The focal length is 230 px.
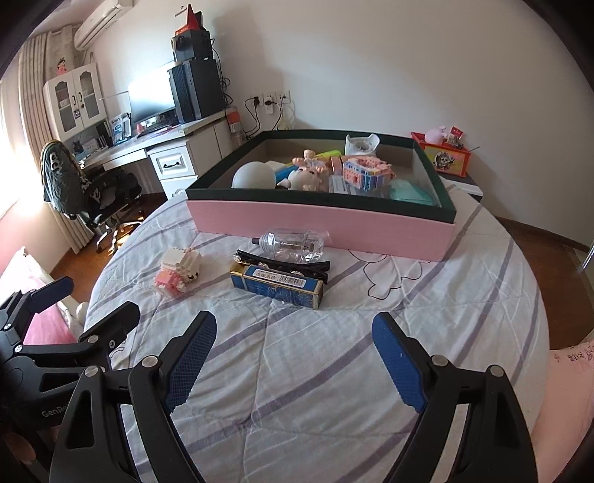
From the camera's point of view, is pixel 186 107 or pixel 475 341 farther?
pixel 186 107

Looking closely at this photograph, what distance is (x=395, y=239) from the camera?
7.63 inches

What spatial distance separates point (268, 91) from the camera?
44.30 inches

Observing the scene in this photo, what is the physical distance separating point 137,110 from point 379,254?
6.209 ft

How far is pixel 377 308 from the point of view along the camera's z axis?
169 millimetres

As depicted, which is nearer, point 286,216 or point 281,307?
point 281,307

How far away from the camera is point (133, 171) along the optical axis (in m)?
1.74

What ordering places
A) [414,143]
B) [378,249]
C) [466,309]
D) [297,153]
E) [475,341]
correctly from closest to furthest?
[475,341] → [466,309] → [378,249] → [414,143] → [297,153]

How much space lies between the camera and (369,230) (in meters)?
0.20

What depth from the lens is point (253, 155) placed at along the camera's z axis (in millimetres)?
362

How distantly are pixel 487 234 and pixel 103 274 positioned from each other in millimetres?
499

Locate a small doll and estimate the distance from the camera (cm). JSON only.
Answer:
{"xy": [306, 178], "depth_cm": 26.0}

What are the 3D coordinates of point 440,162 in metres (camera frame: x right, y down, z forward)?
(0.799, -0.497, 0.977)

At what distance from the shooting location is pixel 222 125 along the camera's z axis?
1149 millimetres

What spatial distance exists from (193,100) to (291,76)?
0.57 metres

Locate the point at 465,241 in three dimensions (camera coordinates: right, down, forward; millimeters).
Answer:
(197, -15, 206)

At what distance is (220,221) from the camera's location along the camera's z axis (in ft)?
0.80

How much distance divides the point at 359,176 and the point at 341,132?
0.605 feet
